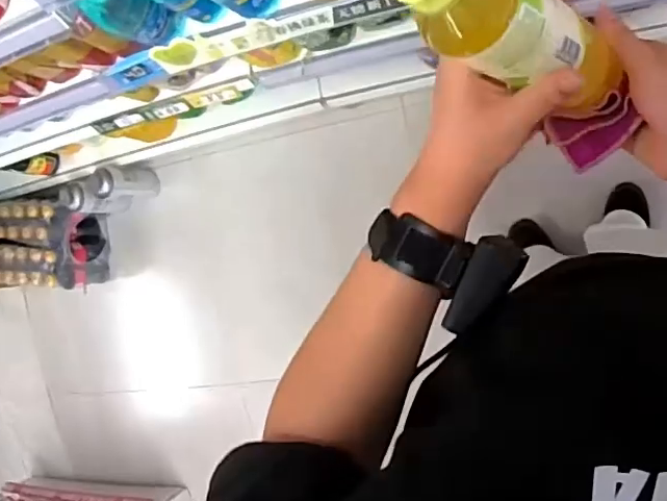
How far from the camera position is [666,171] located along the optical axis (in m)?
0.37

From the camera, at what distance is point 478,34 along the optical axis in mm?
297

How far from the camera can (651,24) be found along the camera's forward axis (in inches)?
44.39

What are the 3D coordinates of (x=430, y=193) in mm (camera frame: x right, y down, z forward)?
(61, -36, 400)

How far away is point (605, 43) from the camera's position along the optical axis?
1.267 ft

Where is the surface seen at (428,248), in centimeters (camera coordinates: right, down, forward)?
(6.1, -0.1, 41.0)

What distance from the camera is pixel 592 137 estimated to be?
407 mm

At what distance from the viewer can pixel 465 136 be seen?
379 mm

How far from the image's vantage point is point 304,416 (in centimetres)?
41.3

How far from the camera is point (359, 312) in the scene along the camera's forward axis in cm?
40.9

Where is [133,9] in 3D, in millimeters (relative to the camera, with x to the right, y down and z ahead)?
(-237, -247, 654)

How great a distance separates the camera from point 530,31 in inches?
11.67
